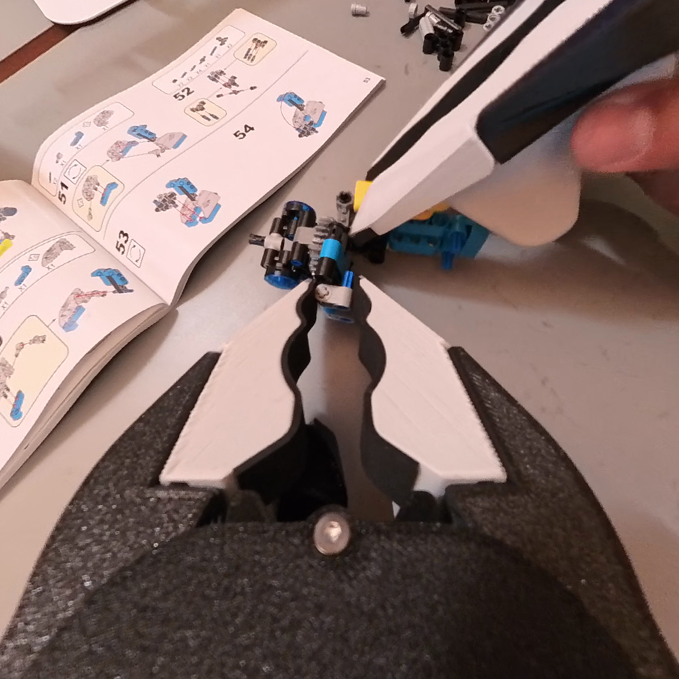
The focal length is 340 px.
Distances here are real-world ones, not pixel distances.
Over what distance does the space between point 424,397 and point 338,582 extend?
0.140 feet

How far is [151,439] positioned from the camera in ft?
0.23

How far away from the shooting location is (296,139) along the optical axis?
18.7cm

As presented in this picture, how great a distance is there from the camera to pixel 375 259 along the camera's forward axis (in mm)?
159

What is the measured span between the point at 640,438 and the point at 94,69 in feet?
1.23

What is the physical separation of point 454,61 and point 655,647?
259 millimetres

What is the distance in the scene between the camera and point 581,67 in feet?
0.22

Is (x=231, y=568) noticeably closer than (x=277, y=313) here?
Yes

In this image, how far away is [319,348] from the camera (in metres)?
0.16

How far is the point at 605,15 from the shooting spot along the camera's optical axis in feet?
0.21

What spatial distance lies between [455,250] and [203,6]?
26.2 cm

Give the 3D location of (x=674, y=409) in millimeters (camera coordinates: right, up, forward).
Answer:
(139, -28, 143)

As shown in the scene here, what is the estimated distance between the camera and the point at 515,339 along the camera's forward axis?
0.508 feet

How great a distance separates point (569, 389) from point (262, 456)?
0.457ft

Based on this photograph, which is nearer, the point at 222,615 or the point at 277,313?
the point at 222,615

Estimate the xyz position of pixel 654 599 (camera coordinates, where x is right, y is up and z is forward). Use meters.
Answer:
(0.113, -0.092, 0.130)

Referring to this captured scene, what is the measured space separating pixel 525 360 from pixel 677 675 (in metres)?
0.12

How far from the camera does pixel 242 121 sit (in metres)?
0.19

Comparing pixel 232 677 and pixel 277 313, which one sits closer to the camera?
pixel 232 677

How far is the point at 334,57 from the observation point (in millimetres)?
201

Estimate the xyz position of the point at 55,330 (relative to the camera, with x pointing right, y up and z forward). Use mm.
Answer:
(-126, 5, 150)
